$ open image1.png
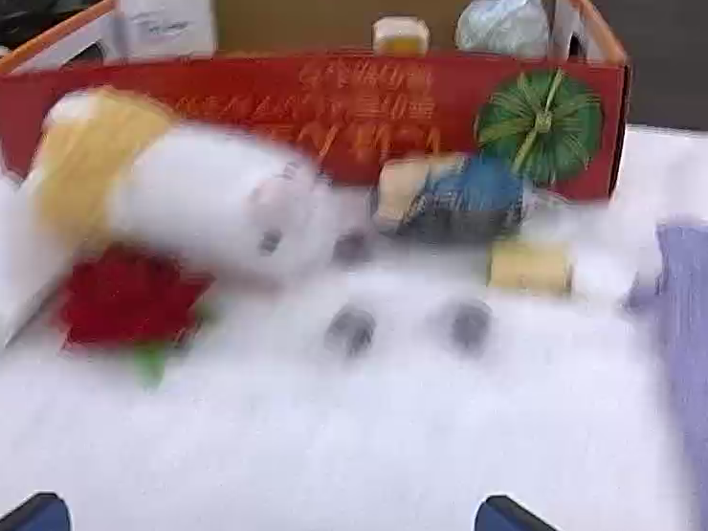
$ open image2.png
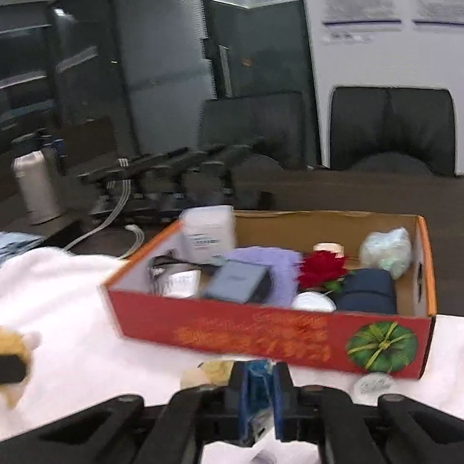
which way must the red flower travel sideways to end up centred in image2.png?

left

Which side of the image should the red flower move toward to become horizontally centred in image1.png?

right

